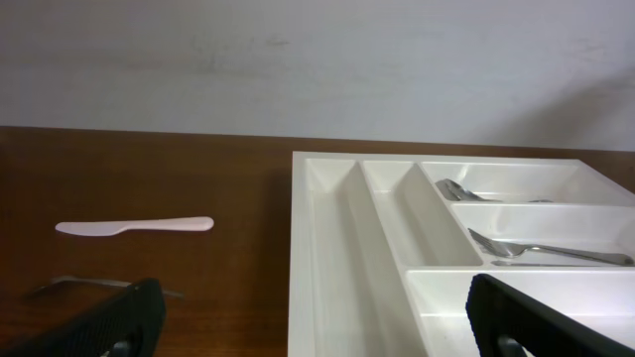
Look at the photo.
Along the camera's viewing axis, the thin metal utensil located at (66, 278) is twelve inches out.
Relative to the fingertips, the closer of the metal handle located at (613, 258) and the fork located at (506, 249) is the fork.
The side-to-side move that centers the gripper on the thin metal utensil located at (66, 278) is nine inches to the left.
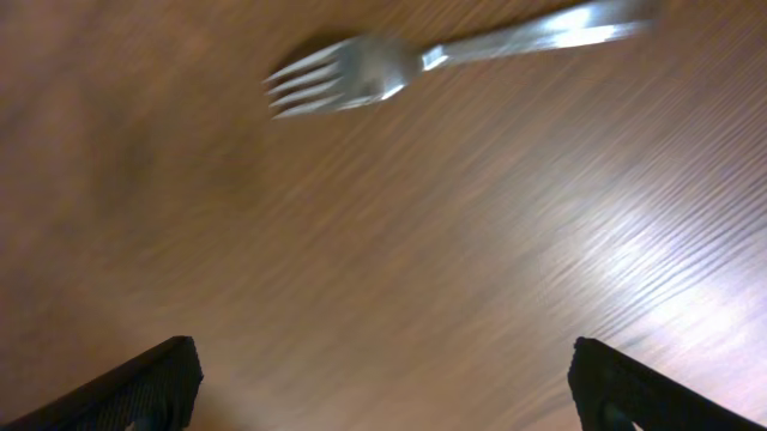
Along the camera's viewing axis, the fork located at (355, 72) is seven inches out.
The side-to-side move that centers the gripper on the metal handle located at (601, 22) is four inches to the right.
